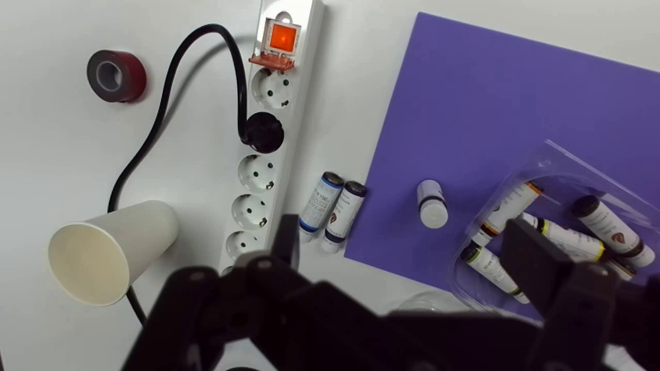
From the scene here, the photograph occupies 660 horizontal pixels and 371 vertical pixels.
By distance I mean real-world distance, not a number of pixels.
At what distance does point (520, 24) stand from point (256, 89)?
9.59 inches

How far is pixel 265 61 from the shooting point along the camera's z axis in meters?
0.329

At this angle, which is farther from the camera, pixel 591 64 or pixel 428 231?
pixel 428 231

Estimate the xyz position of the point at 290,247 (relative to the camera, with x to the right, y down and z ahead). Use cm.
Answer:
(-1.4, 2.0, 12.9)

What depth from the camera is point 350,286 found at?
435 mm

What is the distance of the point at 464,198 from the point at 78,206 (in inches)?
18.04

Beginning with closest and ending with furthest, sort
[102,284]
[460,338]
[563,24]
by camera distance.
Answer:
[460,338]
[563,24]
[102,284]

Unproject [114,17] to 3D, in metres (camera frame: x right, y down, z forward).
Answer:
(-0.226, -0.176, 0.393)

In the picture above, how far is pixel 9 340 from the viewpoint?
0.562 meters

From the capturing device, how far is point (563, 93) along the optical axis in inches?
13.37

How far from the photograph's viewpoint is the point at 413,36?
13.70 inches

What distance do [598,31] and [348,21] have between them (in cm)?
21.5

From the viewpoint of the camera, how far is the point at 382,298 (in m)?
0.432

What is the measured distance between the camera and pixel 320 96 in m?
0.380

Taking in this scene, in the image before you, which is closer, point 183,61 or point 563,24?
point 563,24

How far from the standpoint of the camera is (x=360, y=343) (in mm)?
77

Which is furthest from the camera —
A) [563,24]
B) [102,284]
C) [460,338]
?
[102,284]

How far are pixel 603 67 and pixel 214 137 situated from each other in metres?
0.377

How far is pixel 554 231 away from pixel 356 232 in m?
0.190

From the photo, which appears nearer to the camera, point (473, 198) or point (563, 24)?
point (563, 24)

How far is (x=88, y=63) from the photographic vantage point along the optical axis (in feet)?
1.266

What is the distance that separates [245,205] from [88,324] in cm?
32.3

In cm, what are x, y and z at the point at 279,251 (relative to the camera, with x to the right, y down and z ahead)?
(-1.8, 2.1, 12.7)
